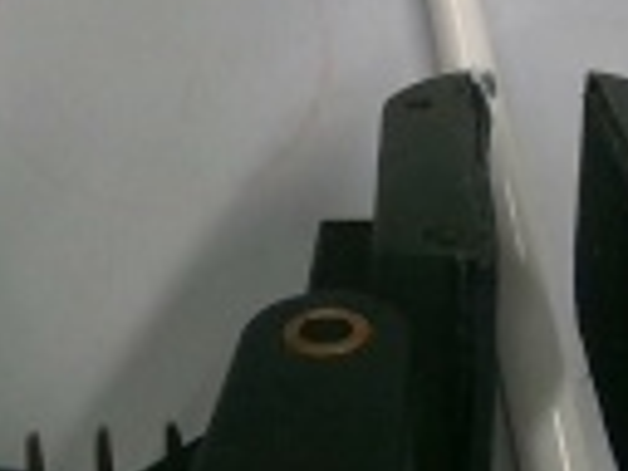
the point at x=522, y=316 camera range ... 0.105 m
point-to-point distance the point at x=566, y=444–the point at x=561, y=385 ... 0.011 m
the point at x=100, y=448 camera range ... 0.113 m
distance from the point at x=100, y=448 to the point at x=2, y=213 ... 0.028 m
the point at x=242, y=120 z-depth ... 0.124 m
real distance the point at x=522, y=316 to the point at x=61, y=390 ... 0.048 m
